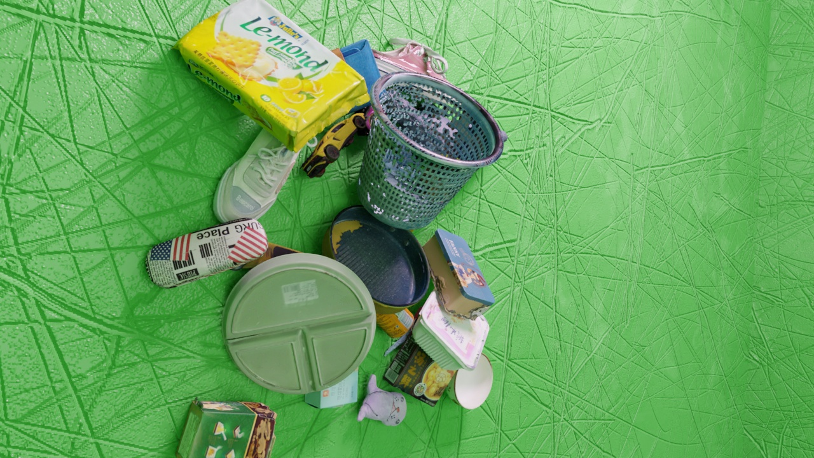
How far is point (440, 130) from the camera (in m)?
1.08
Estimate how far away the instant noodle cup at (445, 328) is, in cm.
106.8
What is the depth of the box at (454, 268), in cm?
109.7
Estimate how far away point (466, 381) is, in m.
1.14
